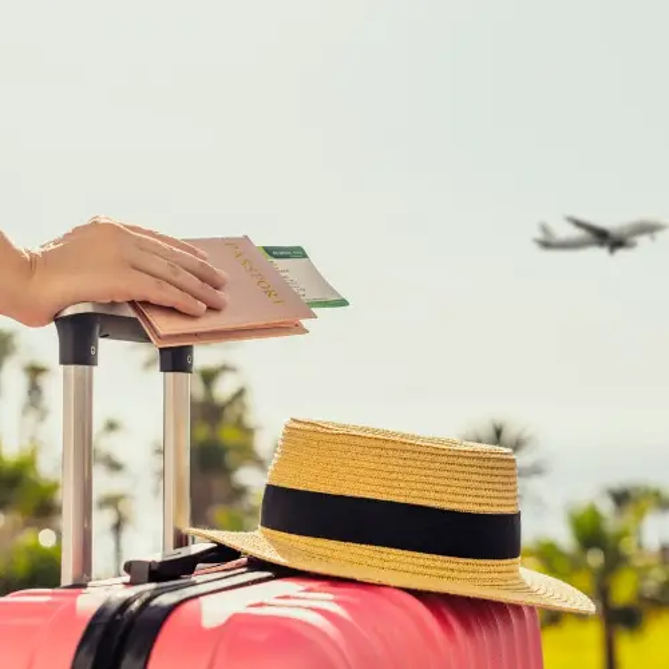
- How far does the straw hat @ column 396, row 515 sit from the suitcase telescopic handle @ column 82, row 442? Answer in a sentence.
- Measured in 3D, the distance from the suitcase telescopic handle @ column 82, row 442 to the straw hat @ column 396, row 515 is 0.9 feet.
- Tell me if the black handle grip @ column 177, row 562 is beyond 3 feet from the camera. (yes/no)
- Yes.
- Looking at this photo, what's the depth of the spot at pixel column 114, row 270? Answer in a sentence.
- Measured from the camera, the spot at pixel column 114, row 270 is 5.7 feet away.
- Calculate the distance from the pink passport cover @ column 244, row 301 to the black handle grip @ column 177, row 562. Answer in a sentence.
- The vector from the pink passport cover @ column 244, row 301 to the black handle grip @ column 177, row 562 has a length of 0.8 feet.
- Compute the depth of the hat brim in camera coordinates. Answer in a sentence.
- The z-distance from the camera to the hat brim is 5.5 feet.
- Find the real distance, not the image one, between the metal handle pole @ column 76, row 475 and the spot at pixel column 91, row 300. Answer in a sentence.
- The actual distance between the metal handle pole @ column 76, row 475 and the spot at pixel column 91, row 300 is close to 0.5 feet.
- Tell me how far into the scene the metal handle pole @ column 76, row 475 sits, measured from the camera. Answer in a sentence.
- The z-distance from the camera to the metal handle pole @ column 76, row 475 is 5.8 feet.
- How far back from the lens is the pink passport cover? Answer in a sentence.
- The camera sees the pink passport cover at a depth of 6.0 feet.
